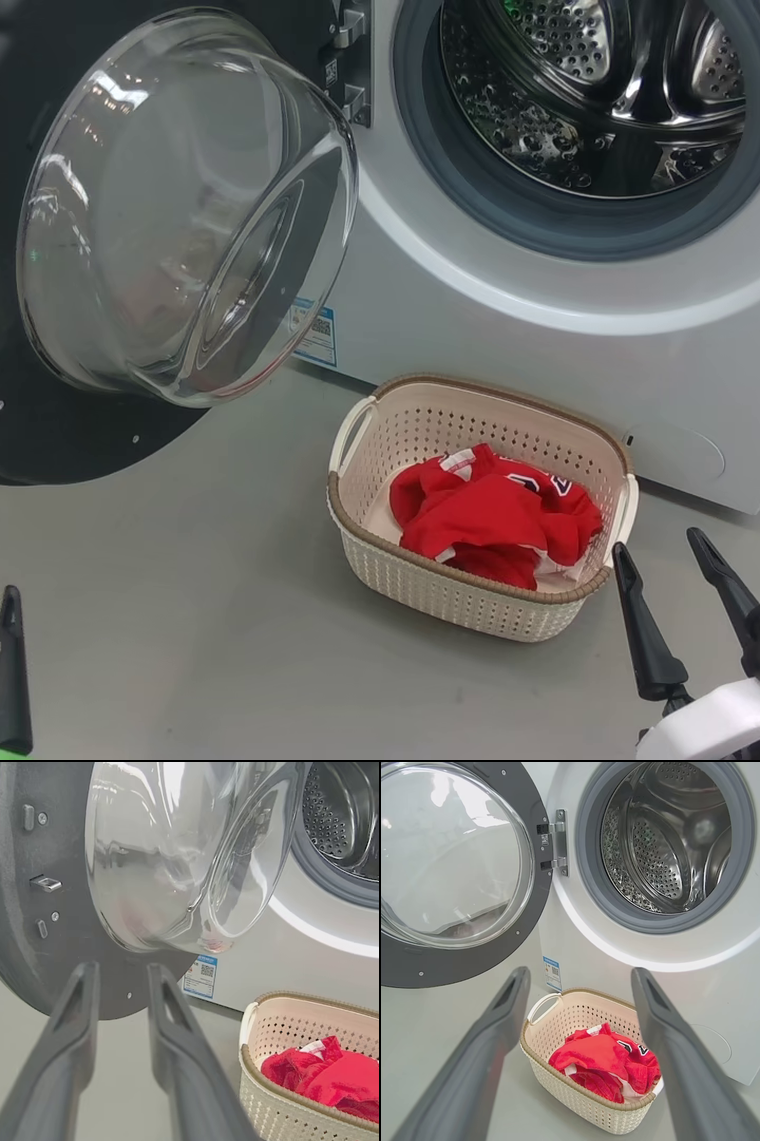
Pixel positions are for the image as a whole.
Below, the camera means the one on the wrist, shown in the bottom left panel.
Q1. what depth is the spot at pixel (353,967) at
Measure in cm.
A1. approximately 66.8 cm

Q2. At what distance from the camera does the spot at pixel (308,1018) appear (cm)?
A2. approximately 69.2 cm

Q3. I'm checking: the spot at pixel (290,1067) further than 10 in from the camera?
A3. yes

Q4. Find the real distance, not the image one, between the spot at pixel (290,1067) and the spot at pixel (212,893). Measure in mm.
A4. approximately 411 mm

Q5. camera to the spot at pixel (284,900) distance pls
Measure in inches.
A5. approximately 26.2 in

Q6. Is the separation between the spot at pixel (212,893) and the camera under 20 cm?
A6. no

